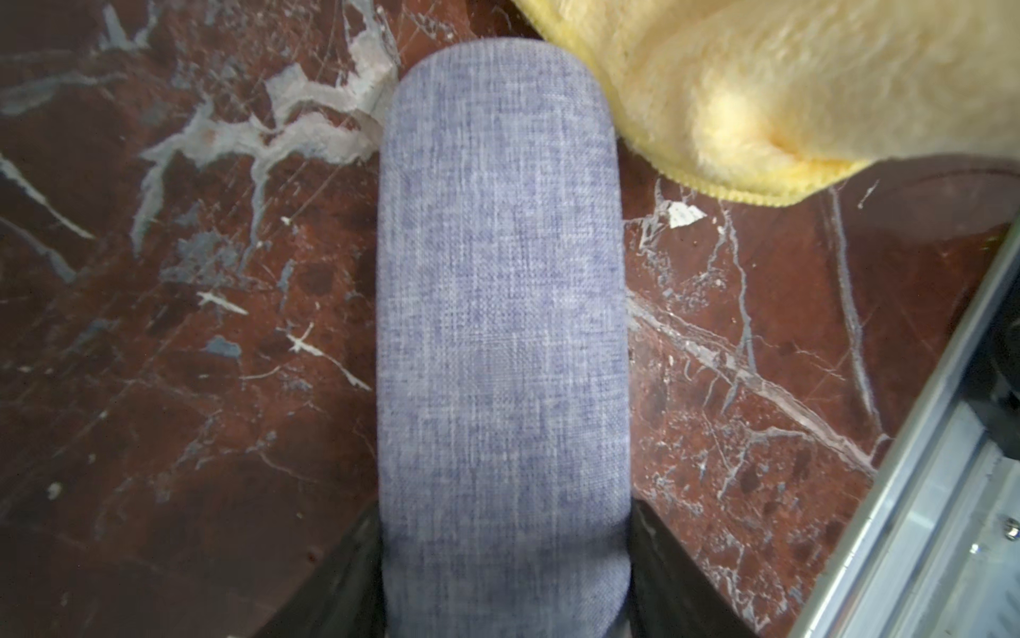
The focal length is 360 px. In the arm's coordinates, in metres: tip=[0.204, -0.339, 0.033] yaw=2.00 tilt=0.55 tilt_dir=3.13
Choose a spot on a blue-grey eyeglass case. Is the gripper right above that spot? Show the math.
Blue-grey eyeglass case: at (502, 330)
Spot straight below the gripper: (508, 520)
Gap right in the image: about -0.006 m
Gap up in the image: about 0.048 m
Image right, in the arm's axes = (cos(yaw), sin(yaw)) = (cos(2.00), sin(2.00)) = (-0.416, 0.909)
Image up, in the arm's axes = (-sin(yaw), cos(yaw)) = (-0.909, -0.416)
Move = gap right * image right + gap up * image up = -0.006 * (-0.416, 0.909) + 0.048 * (-0.909, -0.416) = (-0.041, -0.025) m
New position = tip + move = (0.204, -0.339) + (-0.041, -0.025) = (0.163, -0.364) m
Distance to move = sqrt((-0.041)^2 + (-0.025)^2) = 0.048 m
Lined up (within 0.02 m)? 0.048 >= 0.02, so no
